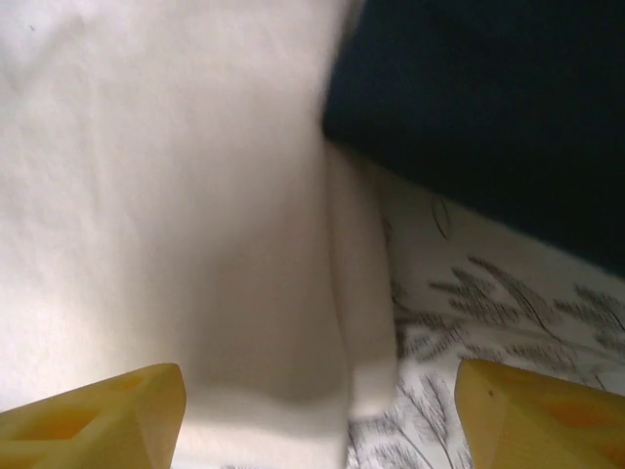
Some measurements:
Q1. Calculate the end-effector-frame translation, excluding approach, that aligns the gripper with the dark garment seen at column 489, row 102. Use inches.
A1. 1.7 inches to the right, then 2.4 inches up

Q2. Tell me how far into the scene the dark garment seen at column 489, row 102 sits, measured from the camera. Use inches.
A2. 3.8 inches

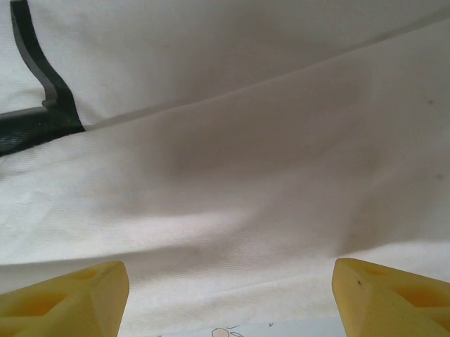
Q3. Calculate the end-effector-frame translation, excluding approach, that aligns the gripper with the cloth seen at column 228, row 199. Use inches.
A3. 0.0 inches to the left, then 0.4 inches up

Q4. Tell me how far into the scene the cloth seen at column 228, row 199 sits, measured from the camera. Use inches.
A4. 4.5 inches

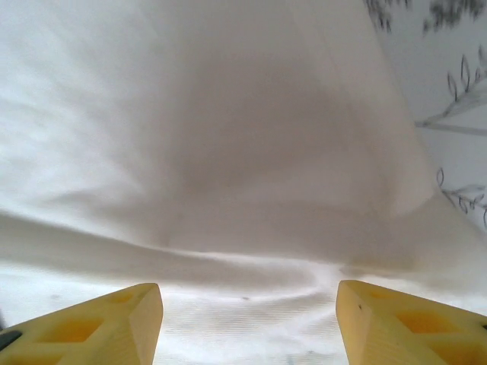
Q5. Calculate the end-effector-frame translation, excluding approach, that aligns the gripper with the cloth seen at column 222, row 152. Use inches.
A5. 0.4 inches to the left, then 1.5 inches up

Q6. Tell me how far into the scene the cloth seen at column 222, row 152 sits, measured from the camera. Use inches.
A6. 4.1 inches

